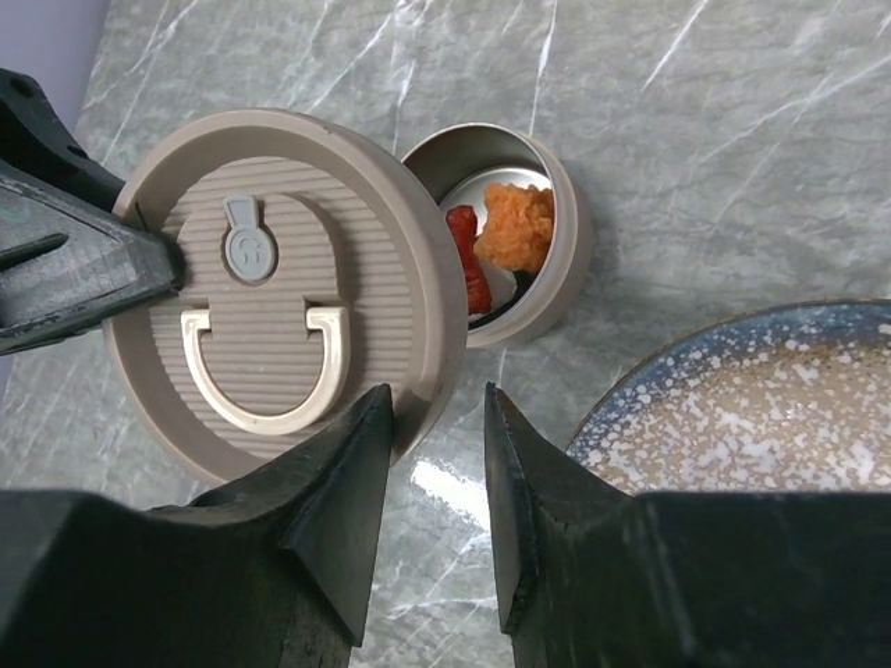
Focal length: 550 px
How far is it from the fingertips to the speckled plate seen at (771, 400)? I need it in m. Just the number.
0.171
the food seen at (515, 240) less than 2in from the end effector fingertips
No.
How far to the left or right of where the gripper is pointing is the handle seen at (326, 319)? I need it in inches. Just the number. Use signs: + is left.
1.2
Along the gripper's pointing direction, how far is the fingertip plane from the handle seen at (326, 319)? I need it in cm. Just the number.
1.6
